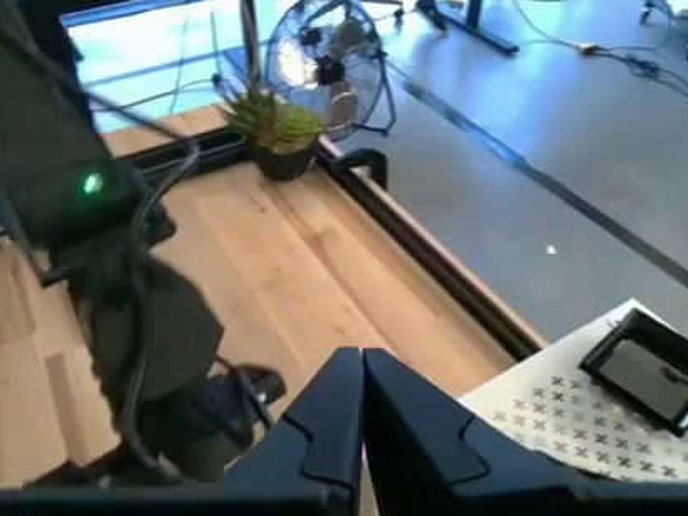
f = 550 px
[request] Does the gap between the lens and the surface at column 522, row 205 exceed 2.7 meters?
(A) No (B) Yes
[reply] A
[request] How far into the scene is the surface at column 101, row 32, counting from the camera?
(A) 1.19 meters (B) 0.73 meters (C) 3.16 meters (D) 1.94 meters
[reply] C
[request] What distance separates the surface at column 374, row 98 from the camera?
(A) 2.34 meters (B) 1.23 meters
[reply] A
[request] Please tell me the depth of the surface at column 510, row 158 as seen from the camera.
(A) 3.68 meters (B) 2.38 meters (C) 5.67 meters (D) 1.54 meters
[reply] B
